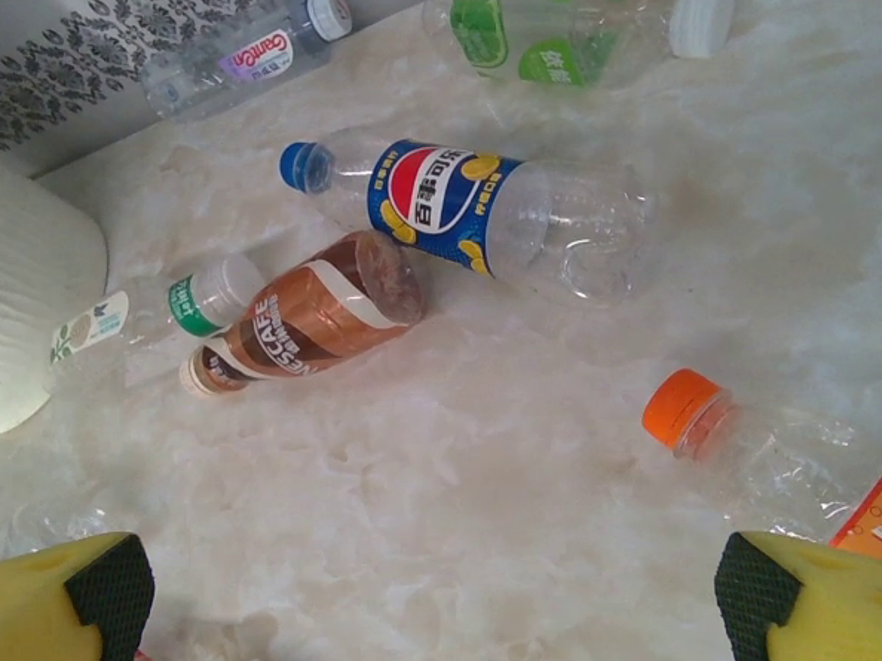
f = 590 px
Determine where the orange label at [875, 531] lies with respect to the gripper's fingertips, reporting x, y, z in mm with camera axes x right, y up, z backward. (124, -18, -69)
